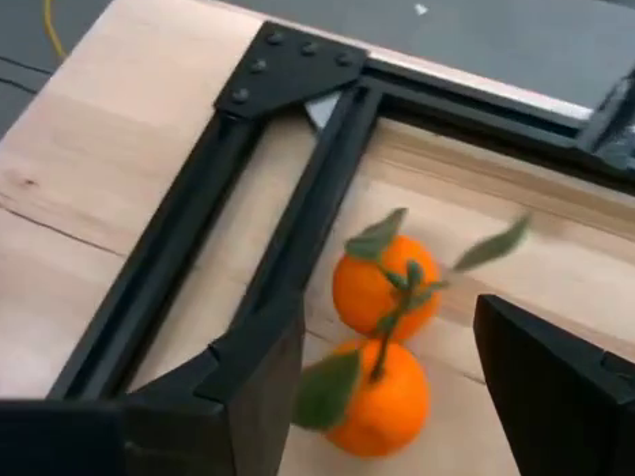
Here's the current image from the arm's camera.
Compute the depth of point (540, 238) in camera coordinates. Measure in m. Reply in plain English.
From the lens, point (540, 238) is about 0.235 m away.

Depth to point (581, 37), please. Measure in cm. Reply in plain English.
Point (581, 37) is at a depth of 135.2 cm.

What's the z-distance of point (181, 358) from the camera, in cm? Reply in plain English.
From where the picture was taken, point (181, 358) is about 22.8 cm away.

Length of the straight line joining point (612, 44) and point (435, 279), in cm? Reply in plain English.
The 3D distance between point (612, 44) and point (435, 279) comes to 156.7 cm.

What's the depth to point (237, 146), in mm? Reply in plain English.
Point (237, 146) is at a depth of 278 mm.

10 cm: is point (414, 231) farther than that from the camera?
Yes

